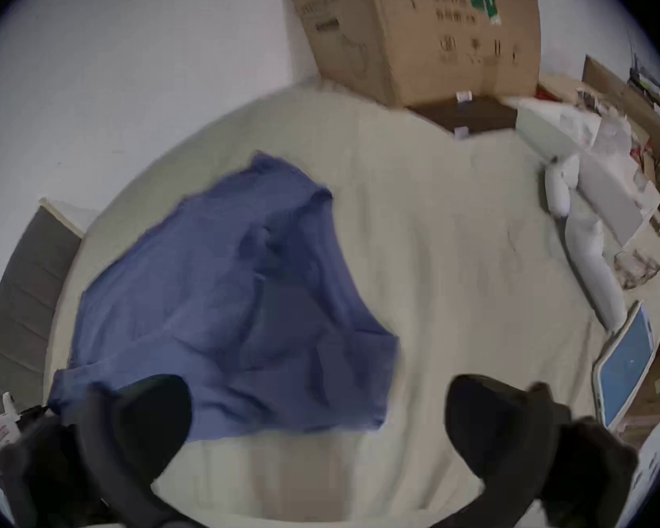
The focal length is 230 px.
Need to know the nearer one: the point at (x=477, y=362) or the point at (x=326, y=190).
the point at (x=477, y=362)

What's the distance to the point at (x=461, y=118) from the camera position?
31.8 cm

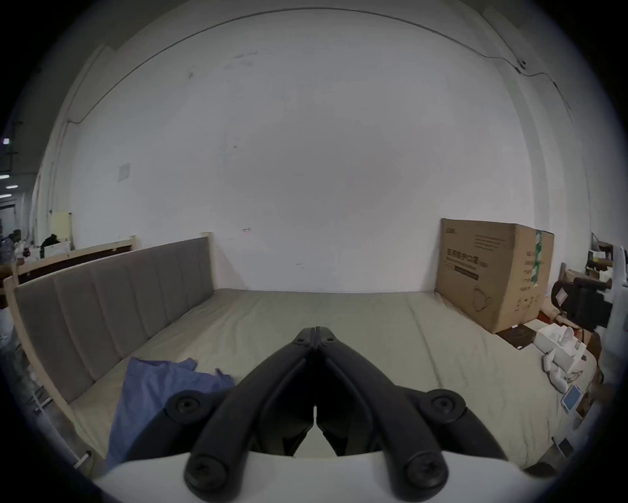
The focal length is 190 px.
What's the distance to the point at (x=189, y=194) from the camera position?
106.0 cm

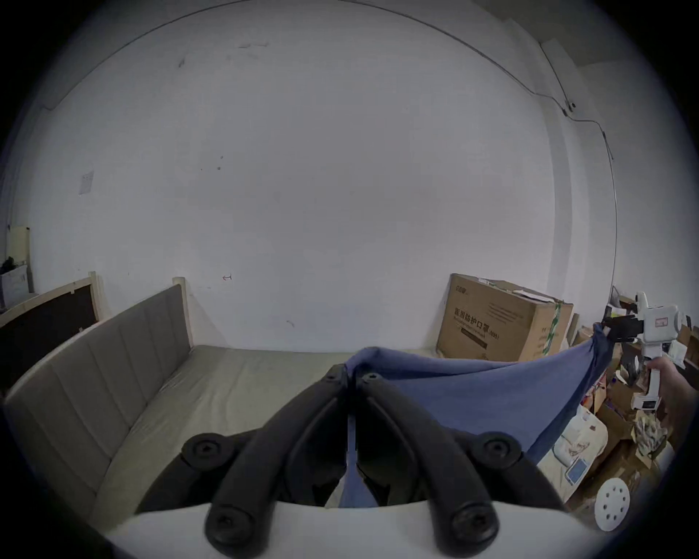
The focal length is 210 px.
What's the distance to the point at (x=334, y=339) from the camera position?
110.0 cm

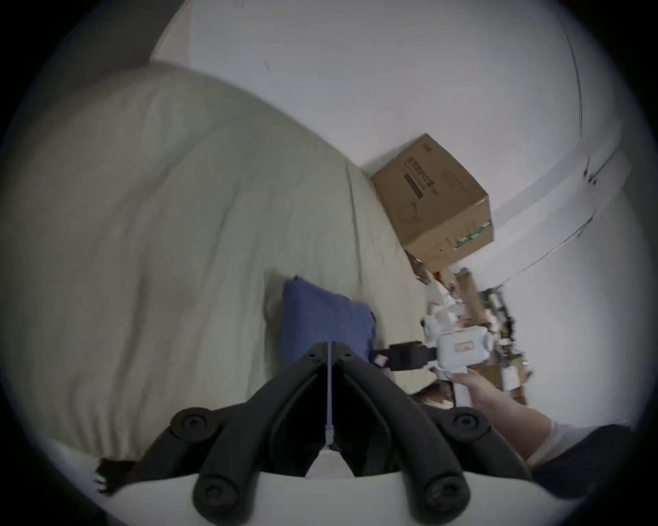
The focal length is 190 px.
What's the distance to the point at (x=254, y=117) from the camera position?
49.5 cm

